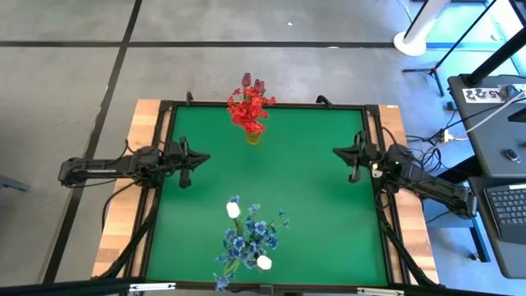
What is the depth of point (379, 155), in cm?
87.4
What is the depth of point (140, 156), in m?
0.801
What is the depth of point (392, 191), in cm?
95.2
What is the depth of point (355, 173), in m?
0.844
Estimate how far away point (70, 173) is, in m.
0.858
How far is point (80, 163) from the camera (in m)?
0.857
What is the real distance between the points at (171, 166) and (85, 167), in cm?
27.3
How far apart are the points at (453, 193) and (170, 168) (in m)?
0.927
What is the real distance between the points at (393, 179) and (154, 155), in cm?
79.9
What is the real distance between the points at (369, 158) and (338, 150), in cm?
11.1
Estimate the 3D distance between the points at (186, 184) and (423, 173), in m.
0.782
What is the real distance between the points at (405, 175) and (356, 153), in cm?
16.8
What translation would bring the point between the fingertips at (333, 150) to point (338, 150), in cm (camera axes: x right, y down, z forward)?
1.5, 0.0, -0.7
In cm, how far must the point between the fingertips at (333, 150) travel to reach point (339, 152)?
2.4
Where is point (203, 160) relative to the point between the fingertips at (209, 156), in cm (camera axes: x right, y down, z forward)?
-2.1, 1.4, -0.9
